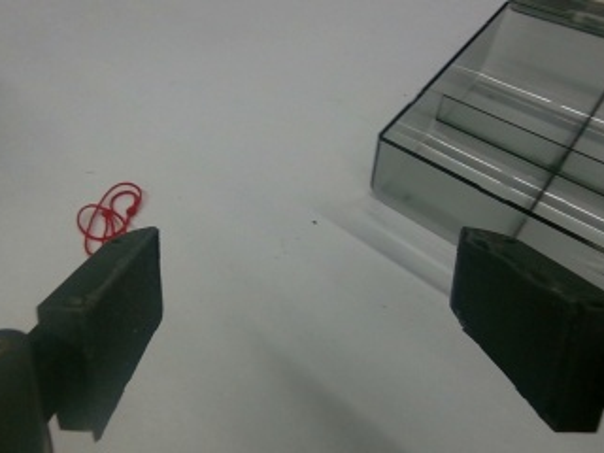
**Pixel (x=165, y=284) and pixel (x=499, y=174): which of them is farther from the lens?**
Pixel (x=499, y=174)

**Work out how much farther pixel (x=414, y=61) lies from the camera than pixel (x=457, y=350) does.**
About 100 mm

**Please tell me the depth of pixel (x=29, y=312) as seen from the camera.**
About 167 mm

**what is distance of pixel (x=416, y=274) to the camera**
About 180 mm

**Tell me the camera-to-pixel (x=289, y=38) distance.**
About 277 mm

